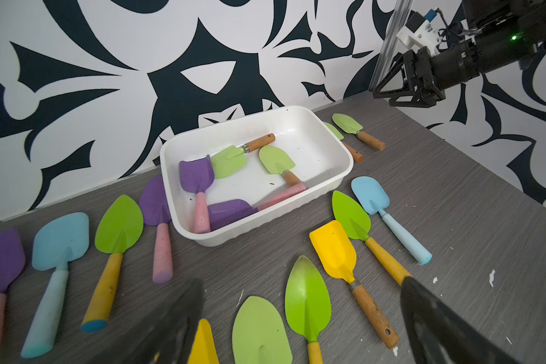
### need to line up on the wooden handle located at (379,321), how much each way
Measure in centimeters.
11.8 cm right, 22.2 cm down

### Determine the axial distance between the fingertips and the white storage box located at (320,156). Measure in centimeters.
41.5 cm

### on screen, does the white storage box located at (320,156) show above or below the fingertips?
above

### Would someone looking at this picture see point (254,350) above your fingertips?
no

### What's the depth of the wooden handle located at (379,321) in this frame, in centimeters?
29.3 cm

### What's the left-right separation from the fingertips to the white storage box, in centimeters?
5.9 cm right

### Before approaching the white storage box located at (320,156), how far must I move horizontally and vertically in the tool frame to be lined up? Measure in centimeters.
5.9 cm right, 10.3 cm down

